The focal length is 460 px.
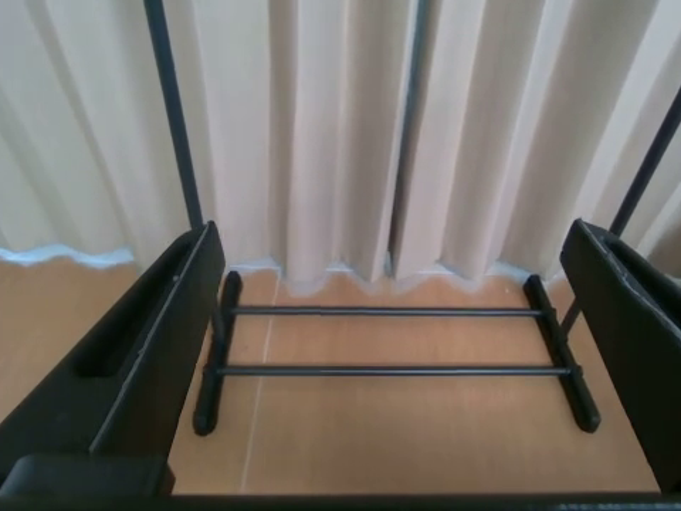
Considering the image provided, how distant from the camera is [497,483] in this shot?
2.713ft

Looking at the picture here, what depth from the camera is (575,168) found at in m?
0.977

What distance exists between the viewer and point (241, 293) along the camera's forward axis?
3.844 ft

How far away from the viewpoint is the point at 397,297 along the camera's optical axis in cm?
117.3

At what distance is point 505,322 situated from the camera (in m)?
1.118

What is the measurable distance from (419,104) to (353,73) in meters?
0.140

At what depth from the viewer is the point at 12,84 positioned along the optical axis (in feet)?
3.043

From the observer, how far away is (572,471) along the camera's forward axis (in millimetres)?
843

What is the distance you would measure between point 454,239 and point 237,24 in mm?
667

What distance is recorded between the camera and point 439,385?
3.218 feet

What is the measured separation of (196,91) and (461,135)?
53.3 centimetres

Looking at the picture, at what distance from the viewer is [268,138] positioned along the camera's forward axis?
0.966m

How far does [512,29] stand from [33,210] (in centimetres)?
115.1

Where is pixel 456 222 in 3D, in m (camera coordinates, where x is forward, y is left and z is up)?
(1.108, -0.275, 0.080)

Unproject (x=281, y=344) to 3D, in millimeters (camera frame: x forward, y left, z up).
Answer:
(1055, 132, -198)

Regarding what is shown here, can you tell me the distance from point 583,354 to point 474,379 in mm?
281

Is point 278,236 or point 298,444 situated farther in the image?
point 278,236

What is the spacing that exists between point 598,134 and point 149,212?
0.986 m

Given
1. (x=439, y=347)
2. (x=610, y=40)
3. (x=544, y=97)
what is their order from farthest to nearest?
(x=439, y=347)
(x=544, y=97)
(x=610, y=40)

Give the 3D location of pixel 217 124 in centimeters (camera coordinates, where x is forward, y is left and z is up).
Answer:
(93.1, 24.2, 25.9)

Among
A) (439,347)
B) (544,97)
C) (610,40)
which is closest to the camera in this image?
(610,40)

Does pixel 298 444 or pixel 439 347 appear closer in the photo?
pixel 298 444

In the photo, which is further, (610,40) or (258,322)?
(258,322)
